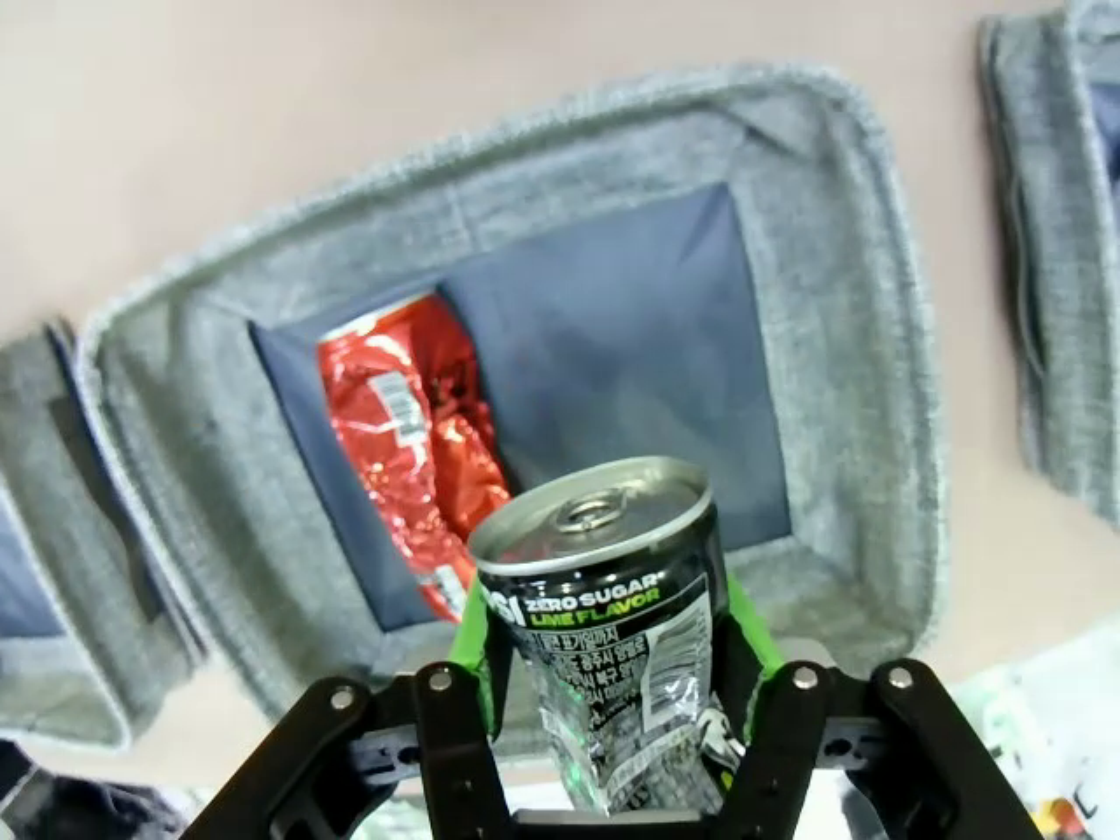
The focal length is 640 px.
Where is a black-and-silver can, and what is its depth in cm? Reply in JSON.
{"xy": [601, 564], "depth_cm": 10.6}
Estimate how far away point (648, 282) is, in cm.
24.0
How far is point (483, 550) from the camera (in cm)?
11.8
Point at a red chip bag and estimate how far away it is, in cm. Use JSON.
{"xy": [410, 415], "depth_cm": 22.1}
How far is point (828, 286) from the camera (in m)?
0.219
